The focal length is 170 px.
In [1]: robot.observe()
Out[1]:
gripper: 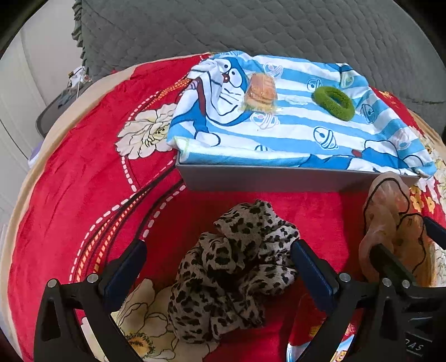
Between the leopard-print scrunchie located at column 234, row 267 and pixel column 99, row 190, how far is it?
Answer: 14 cm.
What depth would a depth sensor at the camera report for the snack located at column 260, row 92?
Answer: 19 cm.
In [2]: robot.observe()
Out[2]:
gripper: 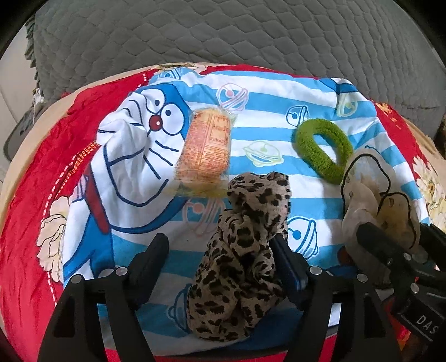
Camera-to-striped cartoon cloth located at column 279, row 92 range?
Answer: 17 cm.
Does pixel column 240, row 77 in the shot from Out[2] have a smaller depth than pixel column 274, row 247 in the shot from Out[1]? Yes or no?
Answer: No.
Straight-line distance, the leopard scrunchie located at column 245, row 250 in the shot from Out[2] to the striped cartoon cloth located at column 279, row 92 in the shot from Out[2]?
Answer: 18 cm.
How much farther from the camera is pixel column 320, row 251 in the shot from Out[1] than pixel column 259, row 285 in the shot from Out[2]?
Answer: 4 cm.
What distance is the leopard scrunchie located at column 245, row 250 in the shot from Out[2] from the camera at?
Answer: 8 cm.
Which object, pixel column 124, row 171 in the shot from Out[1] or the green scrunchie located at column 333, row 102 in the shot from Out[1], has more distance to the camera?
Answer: The green scrunchie located at column 333, row 102 in the shot from Out[1].
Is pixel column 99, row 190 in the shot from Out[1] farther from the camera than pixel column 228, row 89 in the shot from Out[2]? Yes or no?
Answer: No.
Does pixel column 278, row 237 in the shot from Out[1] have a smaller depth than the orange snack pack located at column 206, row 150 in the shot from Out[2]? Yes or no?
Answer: Yes.
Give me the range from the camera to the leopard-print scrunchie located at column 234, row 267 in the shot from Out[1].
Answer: 9 cm.
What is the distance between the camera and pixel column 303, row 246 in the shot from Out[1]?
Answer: 9 cm.
